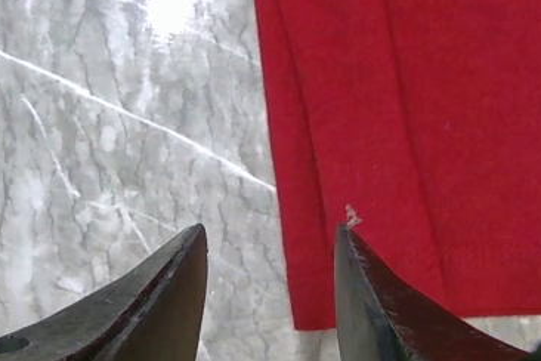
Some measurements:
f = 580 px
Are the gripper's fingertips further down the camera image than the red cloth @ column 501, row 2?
Yes.

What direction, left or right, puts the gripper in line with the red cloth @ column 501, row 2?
Right.

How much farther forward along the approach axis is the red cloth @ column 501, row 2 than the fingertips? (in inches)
4.1 in.

